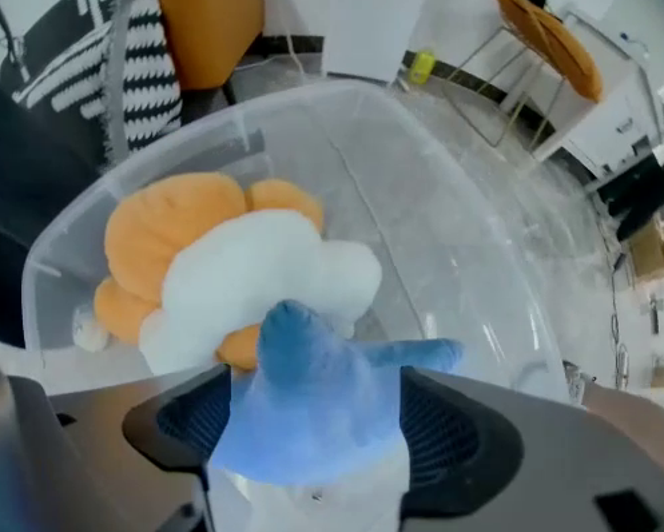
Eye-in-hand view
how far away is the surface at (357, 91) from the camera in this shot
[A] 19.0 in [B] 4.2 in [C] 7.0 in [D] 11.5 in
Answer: [C] 7.0 in
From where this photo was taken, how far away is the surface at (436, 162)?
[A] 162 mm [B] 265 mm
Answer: [A] 162 mm
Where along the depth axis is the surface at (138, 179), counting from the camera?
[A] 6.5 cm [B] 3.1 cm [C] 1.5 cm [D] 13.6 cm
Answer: [D] 13.6 cm
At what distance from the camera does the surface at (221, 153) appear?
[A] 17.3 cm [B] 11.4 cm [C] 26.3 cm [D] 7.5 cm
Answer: [A] 17.3 cm
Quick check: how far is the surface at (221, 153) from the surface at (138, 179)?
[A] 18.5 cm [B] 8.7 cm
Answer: [B] 8.7 cm
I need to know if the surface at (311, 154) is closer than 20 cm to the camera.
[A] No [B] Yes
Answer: [A] No
